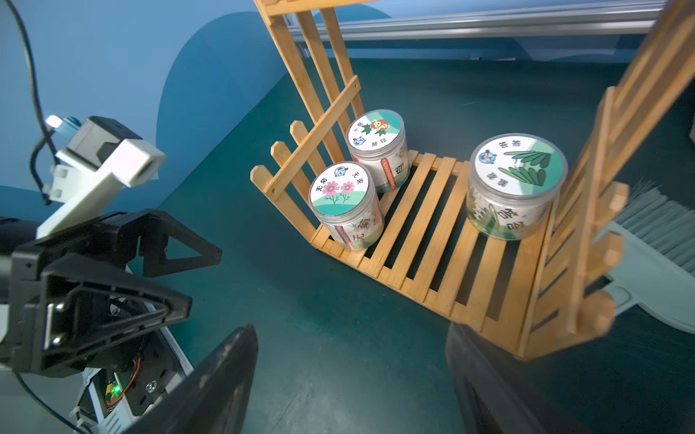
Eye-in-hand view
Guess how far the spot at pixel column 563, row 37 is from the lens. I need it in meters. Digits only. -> 0.443
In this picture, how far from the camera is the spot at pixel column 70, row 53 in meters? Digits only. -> 0.460
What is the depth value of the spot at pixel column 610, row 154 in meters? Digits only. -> 0.177
